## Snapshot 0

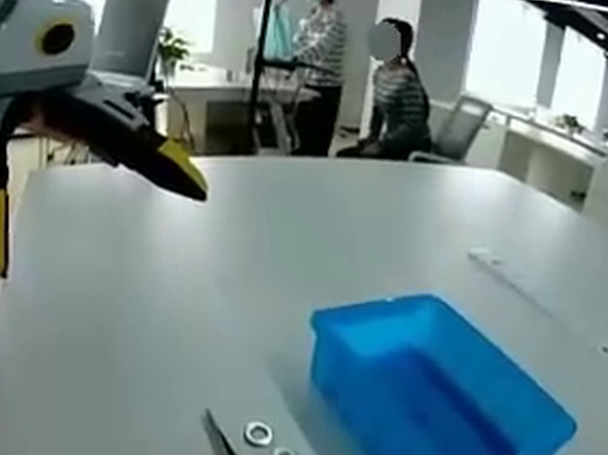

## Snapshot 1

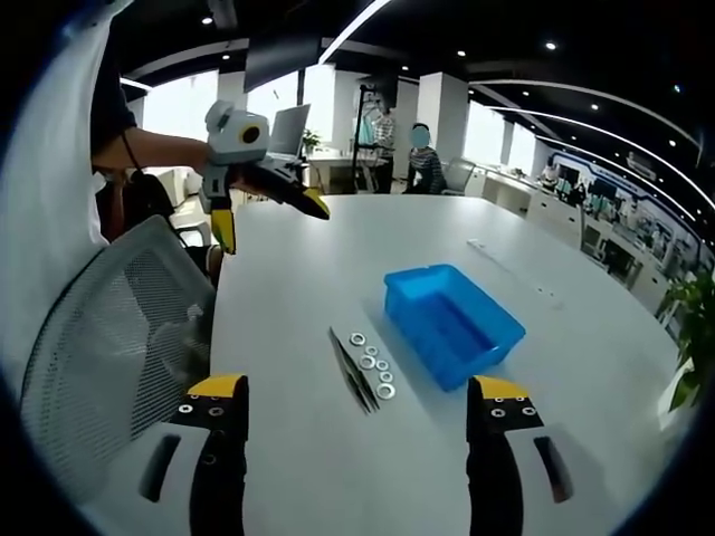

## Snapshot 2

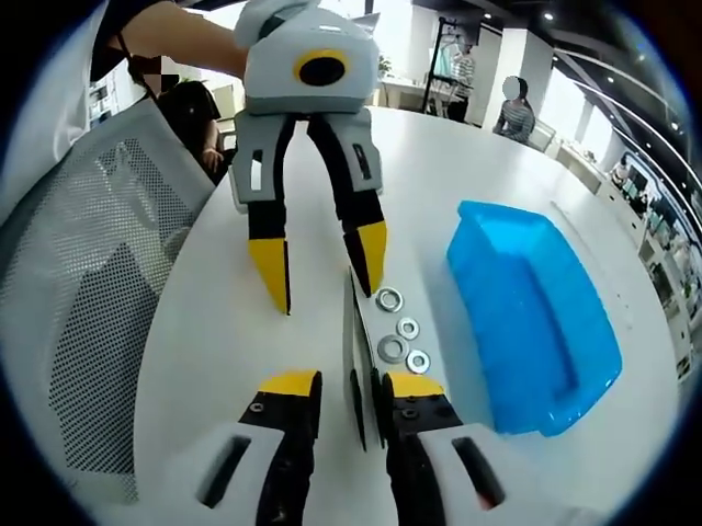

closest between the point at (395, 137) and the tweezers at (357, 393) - the tweezers at (357, 393)
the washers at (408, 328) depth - 15 cm
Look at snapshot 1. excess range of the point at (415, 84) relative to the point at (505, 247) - 295 cm
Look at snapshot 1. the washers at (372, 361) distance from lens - 26 cm
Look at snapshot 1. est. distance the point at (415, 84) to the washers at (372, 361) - 522 cm
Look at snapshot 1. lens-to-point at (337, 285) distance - 38 cm
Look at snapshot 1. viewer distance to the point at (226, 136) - 21 cm
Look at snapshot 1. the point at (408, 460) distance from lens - 16 cm
